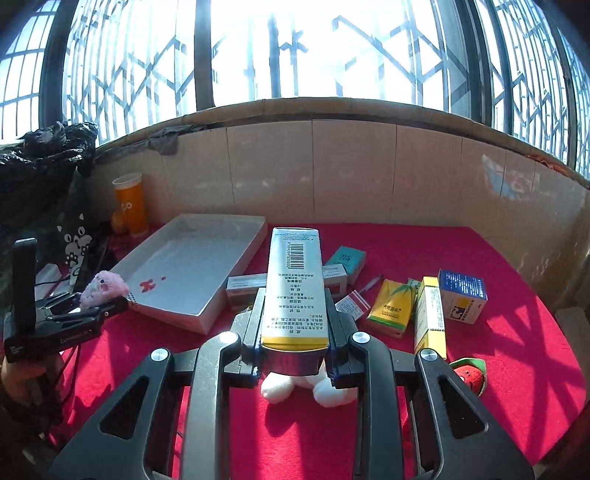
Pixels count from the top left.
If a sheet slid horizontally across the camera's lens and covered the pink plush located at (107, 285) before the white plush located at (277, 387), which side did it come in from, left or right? Left.
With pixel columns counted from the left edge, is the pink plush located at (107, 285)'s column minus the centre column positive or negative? Negative.
